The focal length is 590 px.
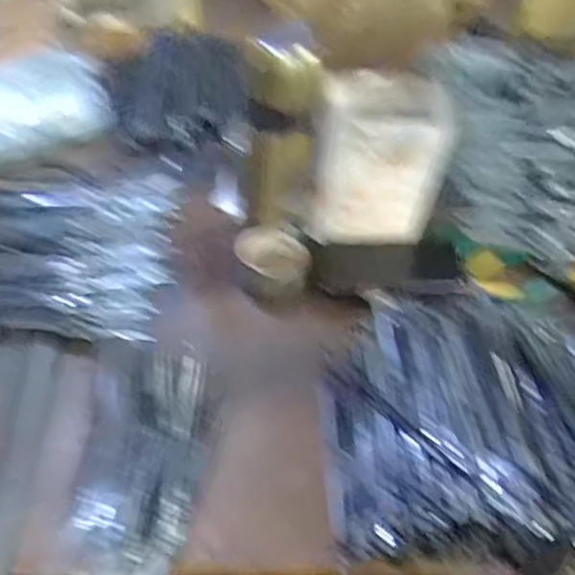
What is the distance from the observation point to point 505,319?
59.4 centimetres

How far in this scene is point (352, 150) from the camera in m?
0.596

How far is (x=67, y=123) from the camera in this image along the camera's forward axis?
2.514 feet

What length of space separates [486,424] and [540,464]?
48mm

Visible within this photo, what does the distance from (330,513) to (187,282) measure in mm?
283

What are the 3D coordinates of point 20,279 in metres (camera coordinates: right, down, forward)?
(-0.269, -0.008, 0.578)

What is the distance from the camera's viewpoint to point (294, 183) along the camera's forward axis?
0.606 m

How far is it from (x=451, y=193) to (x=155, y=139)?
14.42 inches

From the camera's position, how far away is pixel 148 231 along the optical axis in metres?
0.634

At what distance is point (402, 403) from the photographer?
1.627ft

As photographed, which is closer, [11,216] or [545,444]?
[545,444]

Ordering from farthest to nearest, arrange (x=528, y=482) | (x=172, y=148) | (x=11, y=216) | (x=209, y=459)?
(x=172, y=148) > (x=11, y=216) > (x=209, y=459) > (x=528, y=482)

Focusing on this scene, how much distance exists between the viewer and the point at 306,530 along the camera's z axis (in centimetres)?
46.6

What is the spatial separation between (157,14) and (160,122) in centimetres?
65.9

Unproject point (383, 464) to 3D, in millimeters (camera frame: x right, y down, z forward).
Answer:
(78, 144, 475)

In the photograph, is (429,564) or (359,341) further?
(359,341)

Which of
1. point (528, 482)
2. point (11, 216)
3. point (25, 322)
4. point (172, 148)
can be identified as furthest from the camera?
point (172, 148)

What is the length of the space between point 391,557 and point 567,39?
1505mm

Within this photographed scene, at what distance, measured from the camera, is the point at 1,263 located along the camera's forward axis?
0.584 metres

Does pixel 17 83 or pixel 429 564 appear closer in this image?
pixel 429 564

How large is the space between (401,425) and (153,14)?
3.722 feet

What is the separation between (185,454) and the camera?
0.491m

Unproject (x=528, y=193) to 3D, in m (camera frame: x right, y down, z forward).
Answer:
(0.263, -0.100, 0.690)
